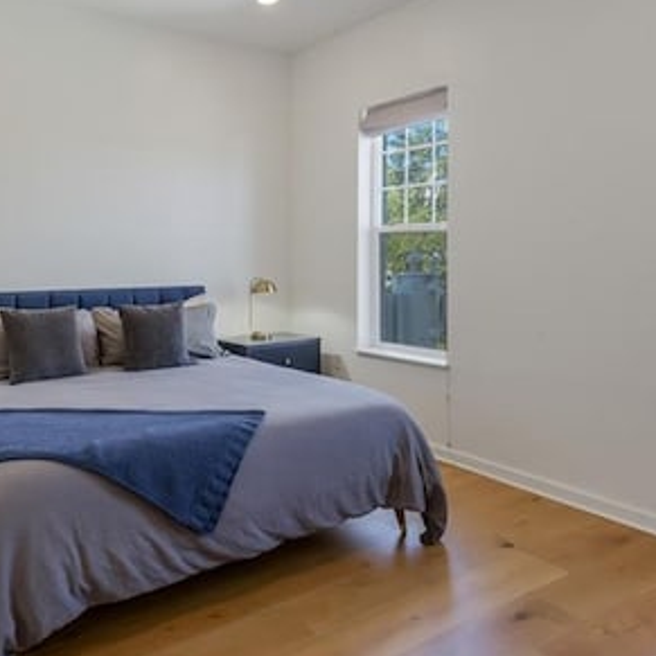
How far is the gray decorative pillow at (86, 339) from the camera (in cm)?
376.9
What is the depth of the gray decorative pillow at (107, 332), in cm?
380.9
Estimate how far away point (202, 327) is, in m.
4.092
